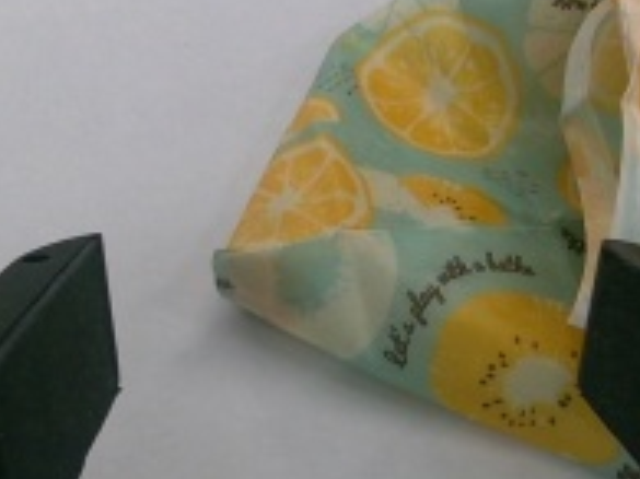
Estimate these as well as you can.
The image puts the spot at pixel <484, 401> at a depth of 17 centimeters.
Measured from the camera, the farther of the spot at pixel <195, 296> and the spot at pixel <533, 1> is the spot at pixel <533, 1>.
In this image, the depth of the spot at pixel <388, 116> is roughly 22 centimeters.
